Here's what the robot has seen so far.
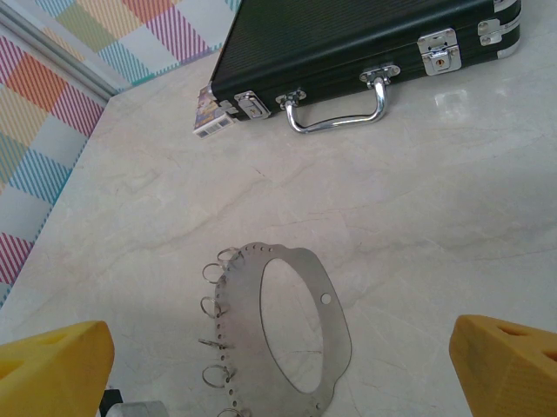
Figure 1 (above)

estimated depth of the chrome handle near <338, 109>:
35cm
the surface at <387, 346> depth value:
23cm
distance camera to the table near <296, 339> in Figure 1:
27cm
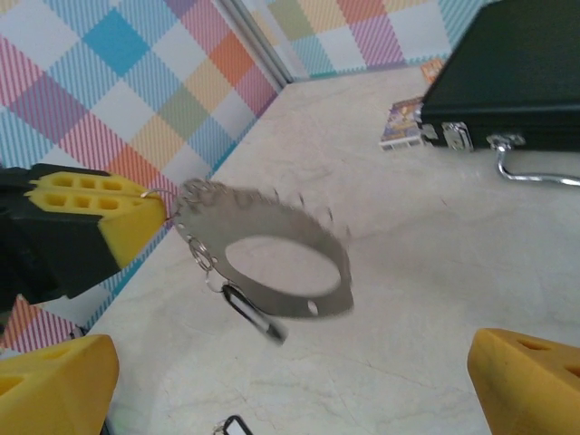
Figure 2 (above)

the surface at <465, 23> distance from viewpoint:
52cm
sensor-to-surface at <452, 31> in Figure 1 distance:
25cm
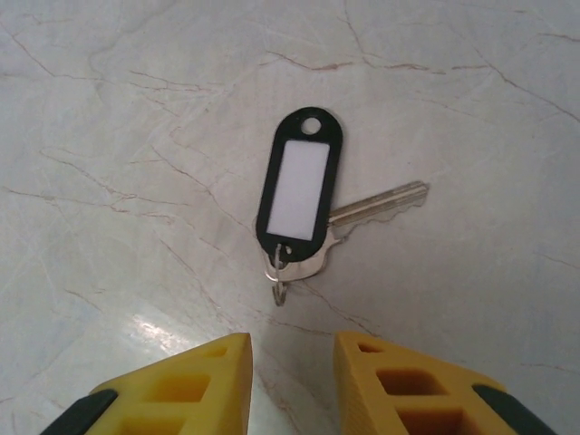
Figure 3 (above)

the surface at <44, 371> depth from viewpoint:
13cm
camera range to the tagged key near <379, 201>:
11cm
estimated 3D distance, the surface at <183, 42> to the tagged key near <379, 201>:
9cm
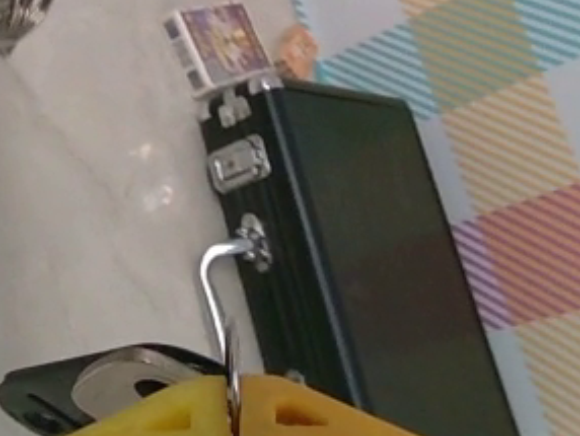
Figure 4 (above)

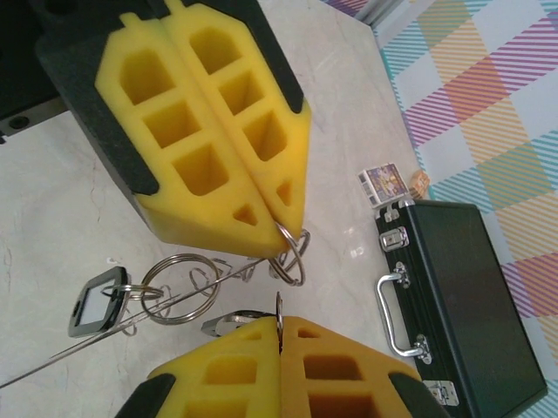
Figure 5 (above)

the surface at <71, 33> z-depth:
7cm
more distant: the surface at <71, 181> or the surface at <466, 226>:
The surface at <466, 226>
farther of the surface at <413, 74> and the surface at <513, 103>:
The surface at <413, 74>
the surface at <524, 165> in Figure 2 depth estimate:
36cm
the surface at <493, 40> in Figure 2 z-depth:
41cm
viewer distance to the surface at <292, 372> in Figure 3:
11cm
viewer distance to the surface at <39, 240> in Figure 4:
39cm
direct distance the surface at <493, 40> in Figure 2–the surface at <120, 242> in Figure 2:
45cm
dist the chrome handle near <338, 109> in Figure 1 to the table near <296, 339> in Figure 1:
23cm
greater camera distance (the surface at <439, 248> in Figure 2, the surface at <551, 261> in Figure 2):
The surface at <439, 248> in Figure 2
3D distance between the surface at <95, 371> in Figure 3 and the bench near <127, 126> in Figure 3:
9cm
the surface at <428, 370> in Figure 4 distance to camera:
53cm
